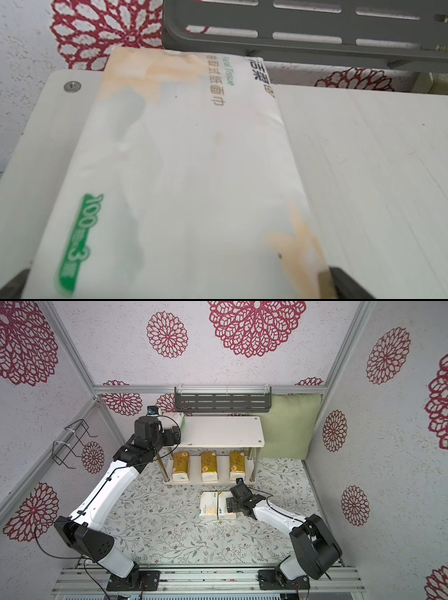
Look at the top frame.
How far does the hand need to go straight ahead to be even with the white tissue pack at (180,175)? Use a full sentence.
In the gripper's forward direction, the gap from the tips to the white tissue pack at (180,175) measures 1.5 centimeters.
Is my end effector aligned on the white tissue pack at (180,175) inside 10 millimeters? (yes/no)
No
